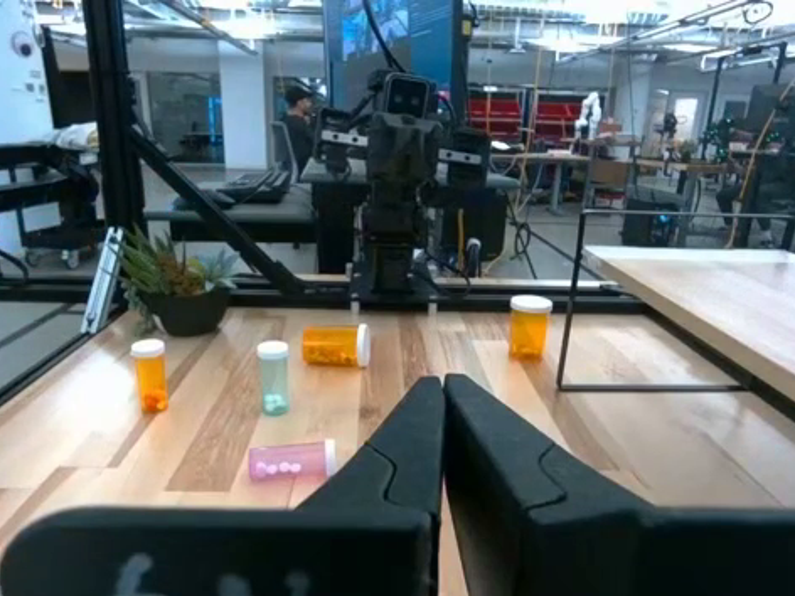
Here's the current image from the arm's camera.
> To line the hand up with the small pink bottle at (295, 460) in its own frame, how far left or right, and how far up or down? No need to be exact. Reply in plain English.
To line the gripper up with the small pink bottle at (295, 460) in its own frame, it should move 9 cm left and 21 cm down.
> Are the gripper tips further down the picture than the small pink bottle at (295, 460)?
No.
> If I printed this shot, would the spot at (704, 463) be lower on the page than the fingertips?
Yes.
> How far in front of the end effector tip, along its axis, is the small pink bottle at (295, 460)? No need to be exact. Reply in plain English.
Ignoring sideways offset, the small pink bottle at (295, 460) is ahead of the fingertips along the gripper's axis by 26 cm.
